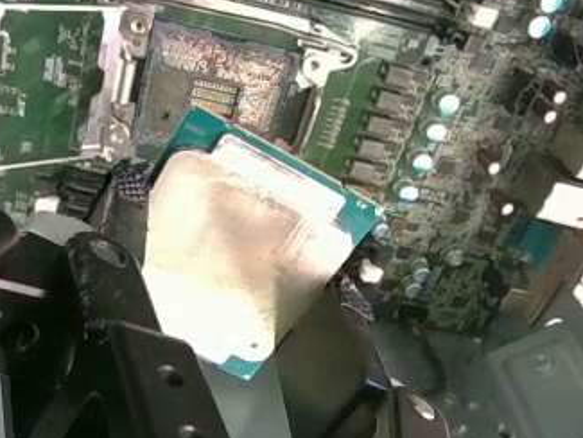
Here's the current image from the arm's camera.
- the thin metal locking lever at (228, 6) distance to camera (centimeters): 27.8
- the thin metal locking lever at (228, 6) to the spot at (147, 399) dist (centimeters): 22.5
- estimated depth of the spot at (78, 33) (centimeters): 27.7
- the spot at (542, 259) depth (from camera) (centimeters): 33.7
